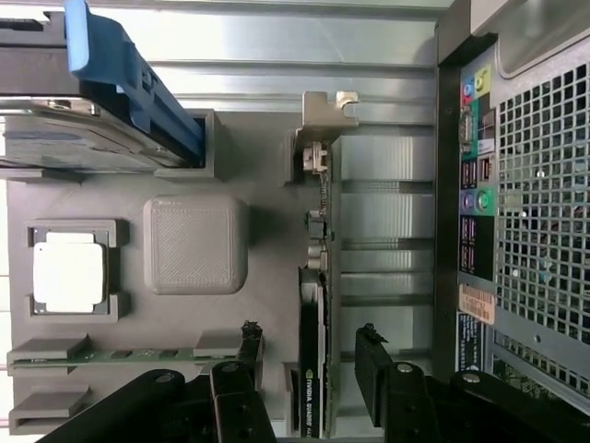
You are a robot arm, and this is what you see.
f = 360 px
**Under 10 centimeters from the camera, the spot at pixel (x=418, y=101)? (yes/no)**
no

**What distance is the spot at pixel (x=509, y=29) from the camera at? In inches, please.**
Around 7.5 inches.

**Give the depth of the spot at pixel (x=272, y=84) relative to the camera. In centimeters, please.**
The spot at pixel (x=272, y=84) sits about 24.6 centimeters away.

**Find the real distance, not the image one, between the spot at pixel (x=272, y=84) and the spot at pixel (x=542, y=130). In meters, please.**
Somewhere around 0.161 meters.

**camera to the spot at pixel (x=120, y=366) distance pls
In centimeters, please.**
It's about 23.6 centimeters away.

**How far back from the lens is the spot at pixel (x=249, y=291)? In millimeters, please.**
The depth is 245 millimeters.

